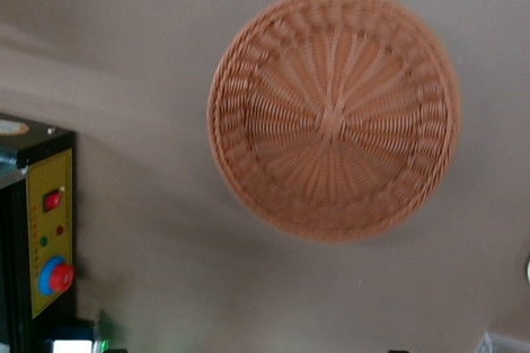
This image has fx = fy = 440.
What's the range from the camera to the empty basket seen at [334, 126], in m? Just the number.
0.552
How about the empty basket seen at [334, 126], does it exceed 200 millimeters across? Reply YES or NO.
YES.
